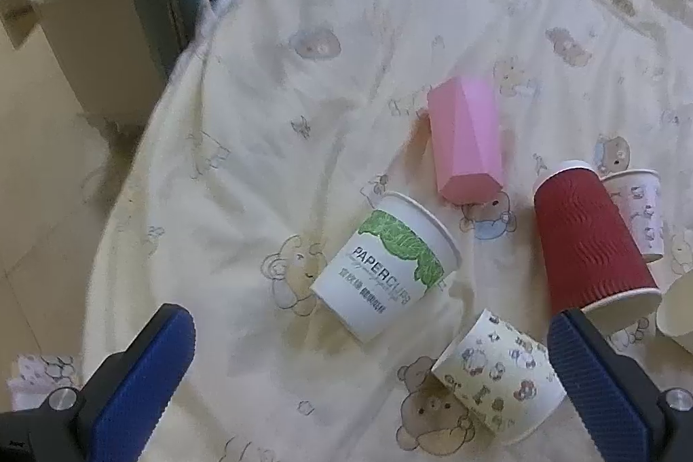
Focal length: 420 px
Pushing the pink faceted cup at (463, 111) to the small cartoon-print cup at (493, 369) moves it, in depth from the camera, closer
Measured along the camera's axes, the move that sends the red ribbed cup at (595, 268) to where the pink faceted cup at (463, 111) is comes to 2.9 inches left, 4.6 inches up and 3.5 inches forward.
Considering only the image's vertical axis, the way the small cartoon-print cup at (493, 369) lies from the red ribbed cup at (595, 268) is down.
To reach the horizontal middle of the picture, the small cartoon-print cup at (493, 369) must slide left.
